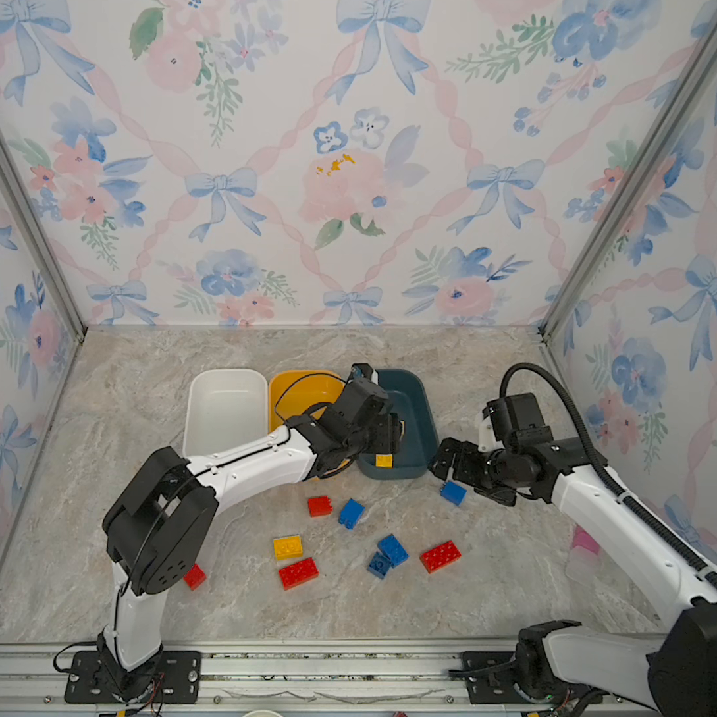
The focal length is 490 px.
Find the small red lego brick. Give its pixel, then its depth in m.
(318, 507), 0.937 m
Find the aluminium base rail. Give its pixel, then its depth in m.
(334, 694), 0.742 m
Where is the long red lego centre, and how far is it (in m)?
(292, 577), 0.838 m
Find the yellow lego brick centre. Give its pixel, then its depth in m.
(288, 548), 0.882 m
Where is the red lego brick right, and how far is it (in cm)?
(448, 554), 86.2 cm
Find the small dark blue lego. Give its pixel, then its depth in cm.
(380, 565), 85.2 cm
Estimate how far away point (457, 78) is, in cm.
83.4
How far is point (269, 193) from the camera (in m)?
0.996
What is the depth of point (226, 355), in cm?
118.6
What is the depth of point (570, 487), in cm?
55.8
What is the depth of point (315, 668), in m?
0.771
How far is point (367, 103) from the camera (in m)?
0.862
